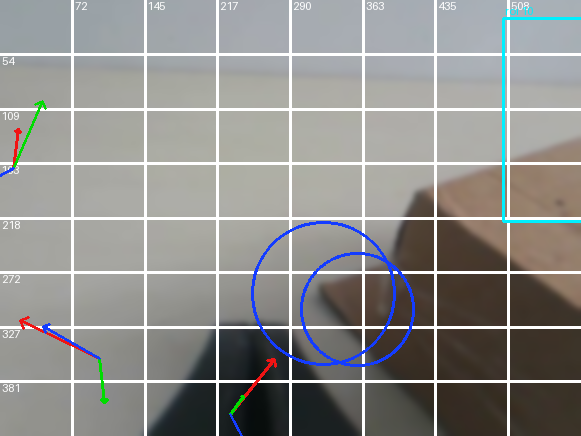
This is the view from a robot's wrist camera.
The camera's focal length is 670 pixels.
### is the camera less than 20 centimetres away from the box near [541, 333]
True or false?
False

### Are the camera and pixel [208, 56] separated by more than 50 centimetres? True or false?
True

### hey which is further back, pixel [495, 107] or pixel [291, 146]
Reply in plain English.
It's pixel [495, 107].

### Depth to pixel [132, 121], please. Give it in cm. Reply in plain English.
Depth: 56.8 centimetres.

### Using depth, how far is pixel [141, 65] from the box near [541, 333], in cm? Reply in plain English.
roughly 49.0 centimetres

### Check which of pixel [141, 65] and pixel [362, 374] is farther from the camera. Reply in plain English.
Pixel [141, 65], I'd say.

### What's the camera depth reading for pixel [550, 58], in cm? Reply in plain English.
Close to 70.0 centimetres.

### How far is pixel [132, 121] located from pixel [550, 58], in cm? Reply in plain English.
Approximately 42.6 centimetres.

